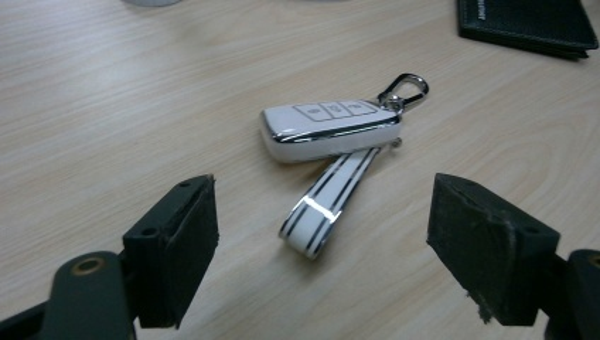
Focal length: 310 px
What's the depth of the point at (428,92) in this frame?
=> About 20.2 centimeters.
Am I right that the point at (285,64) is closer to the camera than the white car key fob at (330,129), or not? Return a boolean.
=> False
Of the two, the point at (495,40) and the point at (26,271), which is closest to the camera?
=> The point at (26,271).
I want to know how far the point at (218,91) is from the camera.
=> About 18.2 centimeters.
